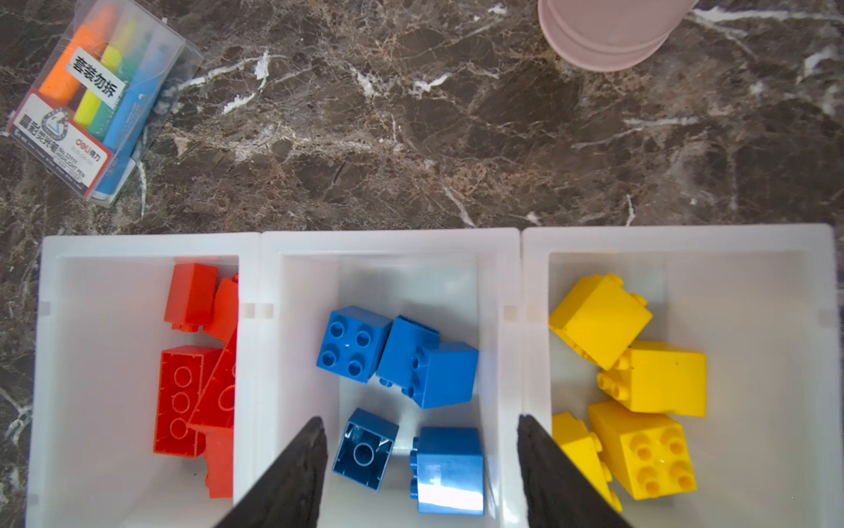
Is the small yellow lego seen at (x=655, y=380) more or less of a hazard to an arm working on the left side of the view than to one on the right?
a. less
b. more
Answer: a
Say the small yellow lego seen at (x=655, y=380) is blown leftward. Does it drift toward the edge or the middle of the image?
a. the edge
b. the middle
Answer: b
